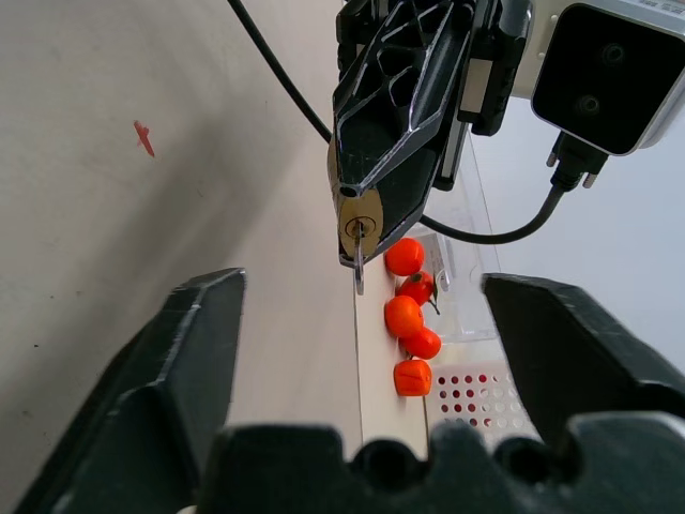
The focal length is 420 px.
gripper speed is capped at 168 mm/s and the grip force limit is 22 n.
What's the depth of the key near column 359, row 262 in this frame (cm)? Format: JSON
Answer:
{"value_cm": 11.4}
Find the distance between pixel column 428, row 36 and the camera. Give it in cm. Format: JSON
Answer:
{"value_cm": 11.2}
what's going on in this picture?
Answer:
a wrist camera view shows dark gripper fingers in front, with another black robot gripper over a pale table and some red-orange items and bins off to the side.
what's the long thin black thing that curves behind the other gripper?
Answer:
a cable
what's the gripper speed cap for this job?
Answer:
the gripper speed is capped at 168 mm/s.
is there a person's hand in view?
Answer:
no, there's no hand in the picture.
